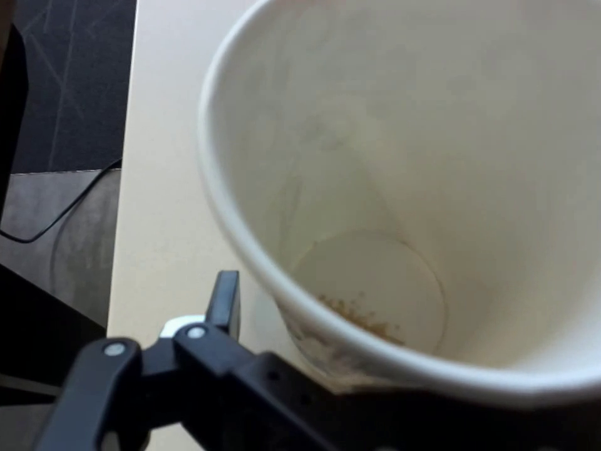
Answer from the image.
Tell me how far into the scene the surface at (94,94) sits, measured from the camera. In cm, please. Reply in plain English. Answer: Close to 133.8 cm.
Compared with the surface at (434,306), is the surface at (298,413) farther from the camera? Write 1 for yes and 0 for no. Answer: 0
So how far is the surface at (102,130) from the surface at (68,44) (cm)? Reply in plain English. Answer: The distance is about 36.9 cm.
